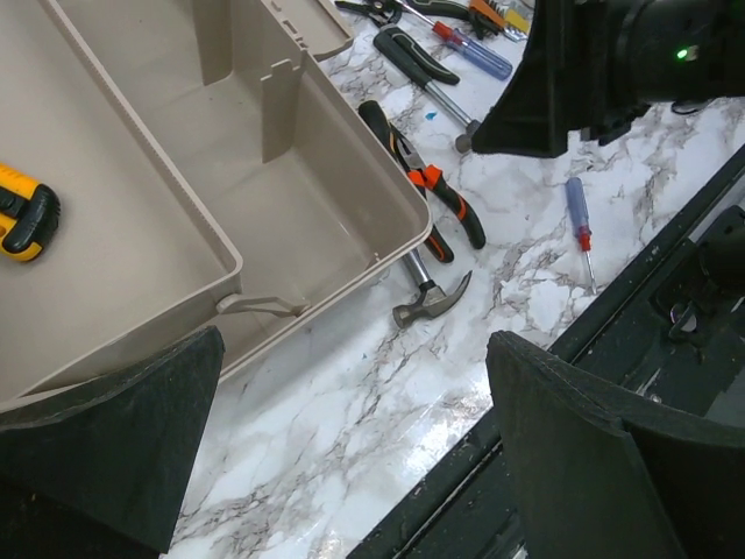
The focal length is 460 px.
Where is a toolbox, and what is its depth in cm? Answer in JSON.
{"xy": [231, 198], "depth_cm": 39.5}
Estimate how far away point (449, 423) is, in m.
0.381
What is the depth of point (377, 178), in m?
0.329
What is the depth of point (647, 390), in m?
0.432
